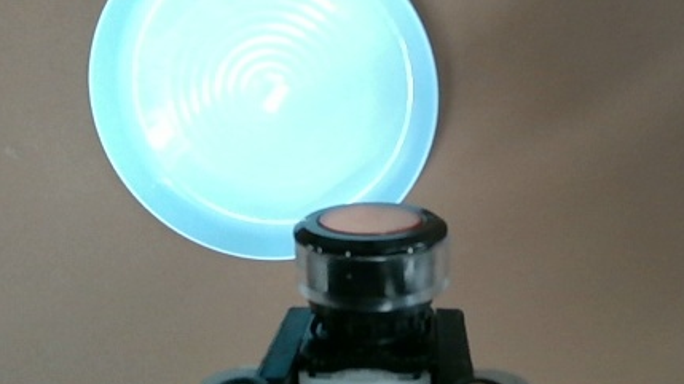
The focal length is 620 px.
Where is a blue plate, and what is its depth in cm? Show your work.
Pixel: (263, 78)
Opposite edges: (110, 160), (409, 2)
Size in the image = sqrt((409 - 110)**2 + (160 - 2)**2) = 338 px
Actual size ~ 18.3 cm
Distance = focal length * actual size / size in the image = 620 * 18.3 / 338 = 33.6 cm
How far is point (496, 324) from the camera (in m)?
0.381
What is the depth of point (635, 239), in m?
0.366
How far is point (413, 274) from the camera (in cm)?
13.2
